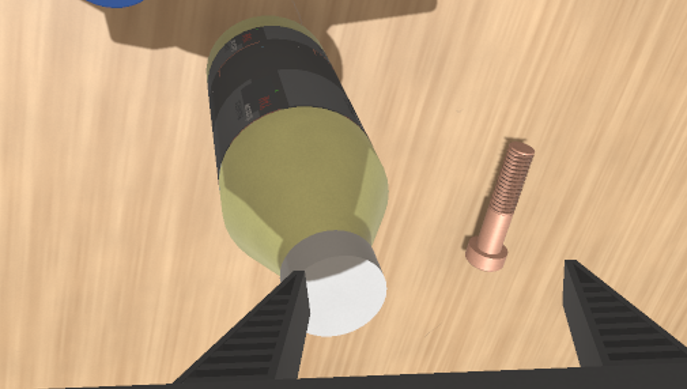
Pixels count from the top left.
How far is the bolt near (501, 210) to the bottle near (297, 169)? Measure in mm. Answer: 206
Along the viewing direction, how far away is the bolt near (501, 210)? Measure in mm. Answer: 408
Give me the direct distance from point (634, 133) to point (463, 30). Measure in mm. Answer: 140
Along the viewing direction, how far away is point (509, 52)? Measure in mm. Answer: 376
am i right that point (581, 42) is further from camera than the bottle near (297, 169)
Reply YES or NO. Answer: YES
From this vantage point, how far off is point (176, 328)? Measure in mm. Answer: 427
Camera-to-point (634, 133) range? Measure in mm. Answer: 422
